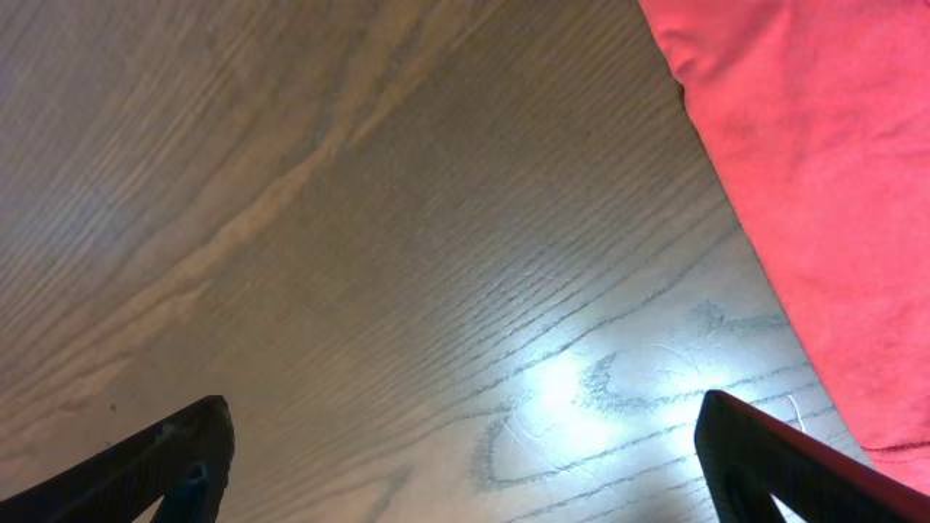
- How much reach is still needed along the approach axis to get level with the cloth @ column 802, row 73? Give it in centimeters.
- 14.5 cm
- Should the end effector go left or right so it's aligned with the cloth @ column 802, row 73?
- right
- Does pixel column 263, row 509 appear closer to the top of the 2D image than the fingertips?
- no
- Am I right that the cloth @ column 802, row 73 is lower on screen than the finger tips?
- no
